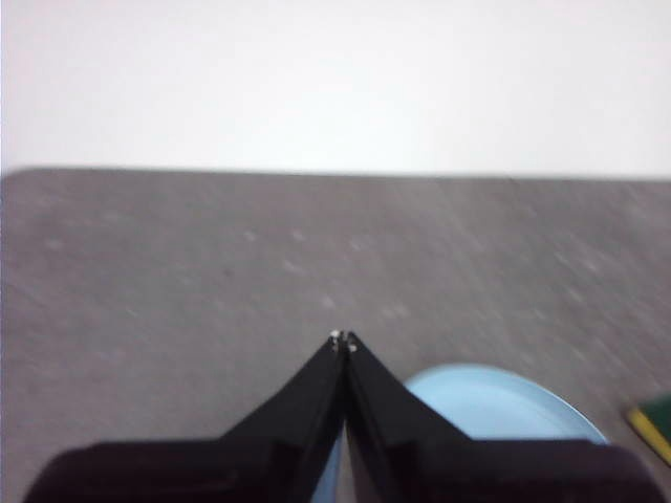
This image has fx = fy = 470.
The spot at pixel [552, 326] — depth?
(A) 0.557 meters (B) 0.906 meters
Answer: (A) 0.557 meters
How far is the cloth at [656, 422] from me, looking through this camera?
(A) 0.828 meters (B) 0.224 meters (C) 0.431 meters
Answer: (C) 0.431 meters
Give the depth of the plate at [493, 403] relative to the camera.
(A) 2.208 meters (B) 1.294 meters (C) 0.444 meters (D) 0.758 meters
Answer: (C) 0.444 meters
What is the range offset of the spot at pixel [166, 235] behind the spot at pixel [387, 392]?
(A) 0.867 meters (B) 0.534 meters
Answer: (B) 0.534 meters
